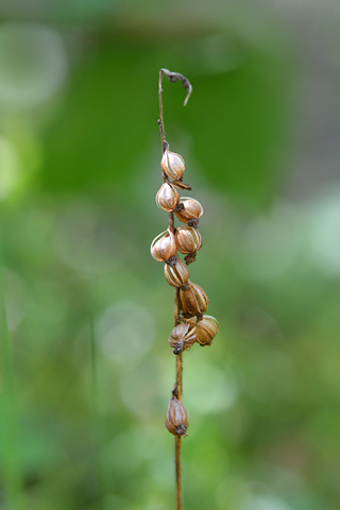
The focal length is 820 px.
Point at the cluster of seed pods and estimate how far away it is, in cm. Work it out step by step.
Pixel: (181, 273)
Edges: (168, 148), (185, 435)
Size in pixels = √((185 − 168)² + (435 − 148)²) = 288 px
Real size ≈ 4.9 cm
Distance from the camera = focal length × real size ÷ size in pixels = 820 × 4.9 ÷ 288 = 14.0 cm
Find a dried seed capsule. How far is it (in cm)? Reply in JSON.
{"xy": [176, 418], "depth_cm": 14.1}
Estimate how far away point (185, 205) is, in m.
0.141
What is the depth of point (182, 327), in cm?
14.1
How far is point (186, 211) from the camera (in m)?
0.141
